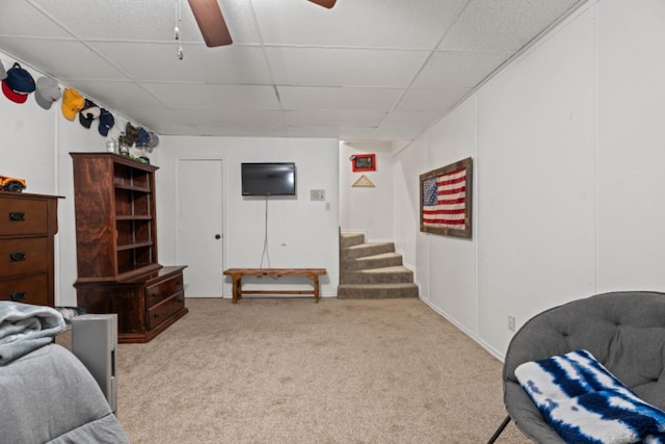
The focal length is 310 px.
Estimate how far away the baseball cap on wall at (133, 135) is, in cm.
363.3
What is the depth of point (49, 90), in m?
2.514
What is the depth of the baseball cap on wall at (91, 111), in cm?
303.3
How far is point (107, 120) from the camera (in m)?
3.301
